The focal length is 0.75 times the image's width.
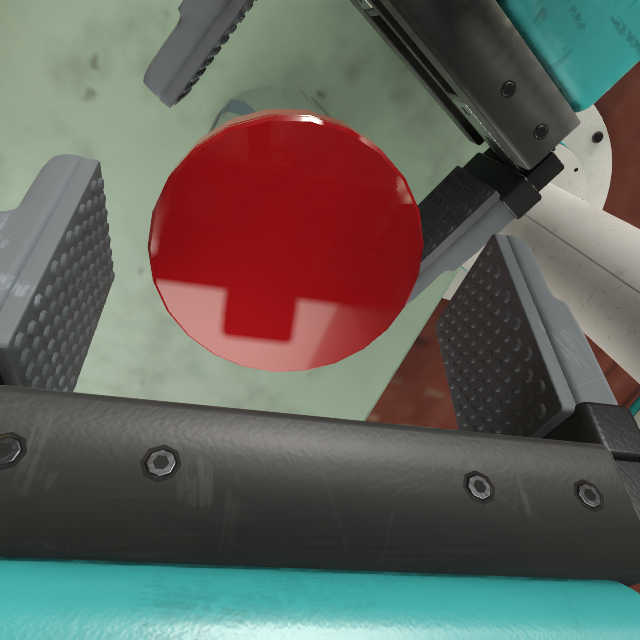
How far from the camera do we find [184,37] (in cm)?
13.4

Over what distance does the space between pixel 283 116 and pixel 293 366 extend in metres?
0.075

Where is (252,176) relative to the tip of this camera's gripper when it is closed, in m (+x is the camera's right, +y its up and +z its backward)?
(-0.011, 0.020, 0.005)

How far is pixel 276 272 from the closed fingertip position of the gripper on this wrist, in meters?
0.012

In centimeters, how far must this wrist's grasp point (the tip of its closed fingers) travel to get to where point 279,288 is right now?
1.5

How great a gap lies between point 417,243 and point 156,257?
7.3 cm

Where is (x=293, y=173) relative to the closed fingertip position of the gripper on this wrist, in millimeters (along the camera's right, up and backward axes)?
(-1, 21, 4)

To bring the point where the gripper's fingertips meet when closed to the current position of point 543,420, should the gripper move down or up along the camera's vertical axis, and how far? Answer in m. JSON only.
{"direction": "down", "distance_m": 0.037}

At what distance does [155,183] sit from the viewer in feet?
0.828

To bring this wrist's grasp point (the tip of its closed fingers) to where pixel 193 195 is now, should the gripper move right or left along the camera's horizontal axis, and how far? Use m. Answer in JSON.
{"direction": "left", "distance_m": 0.026}

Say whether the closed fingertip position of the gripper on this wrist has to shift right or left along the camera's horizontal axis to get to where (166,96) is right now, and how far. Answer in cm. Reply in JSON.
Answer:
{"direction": "left", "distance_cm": 3.8}

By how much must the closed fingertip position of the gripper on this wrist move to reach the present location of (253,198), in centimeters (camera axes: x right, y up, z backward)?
(-1.1, 1.5, 0.2)

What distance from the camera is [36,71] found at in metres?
0.222

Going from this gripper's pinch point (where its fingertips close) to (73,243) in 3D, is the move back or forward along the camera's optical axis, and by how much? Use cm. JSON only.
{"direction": "back", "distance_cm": 3.3}

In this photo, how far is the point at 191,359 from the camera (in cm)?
30.9

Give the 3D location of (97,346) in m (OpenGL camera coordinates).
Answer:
(-0.136, -0.016, -0.297)

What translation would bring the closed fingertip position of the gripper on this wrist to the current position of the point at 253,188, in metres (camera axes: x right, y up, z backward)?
(-0.011, 0.017, 0.004)

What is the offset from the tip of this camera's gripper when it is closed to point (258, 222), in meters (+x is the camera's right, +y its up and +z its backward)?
(-0.010, 0.009, -0.001)

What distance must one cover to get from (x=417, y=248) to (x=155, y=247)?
0.073m

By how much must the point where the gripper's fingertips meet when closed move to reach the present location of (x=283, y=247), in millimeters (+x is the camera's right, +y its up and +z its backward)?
(-4, 3, -6)
